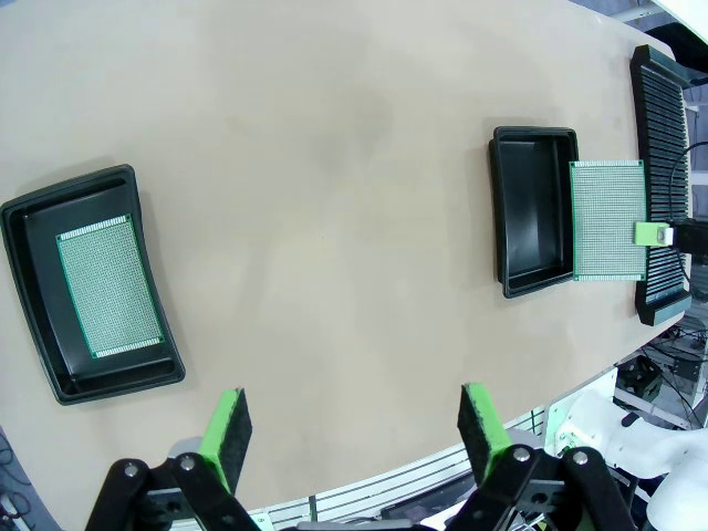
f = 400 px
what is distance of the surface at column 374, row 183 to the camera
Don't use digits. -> thirty-eight centimetres
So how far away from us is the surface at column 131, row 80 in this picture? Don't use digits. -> twenty-nine centimetres
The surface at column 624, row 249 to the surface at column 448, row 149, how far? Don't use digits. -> twenty-three centimetres
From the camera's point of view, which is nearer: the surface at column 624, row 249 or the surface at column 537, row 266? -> the surface at column 624, row 249
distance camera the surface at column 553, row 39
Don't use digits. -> forty-three centimetres
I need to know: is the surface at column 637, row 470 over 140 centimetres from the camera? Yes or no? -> no
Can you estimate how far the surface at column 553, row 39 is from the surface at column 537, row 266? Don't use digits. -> thirty-one centimetres
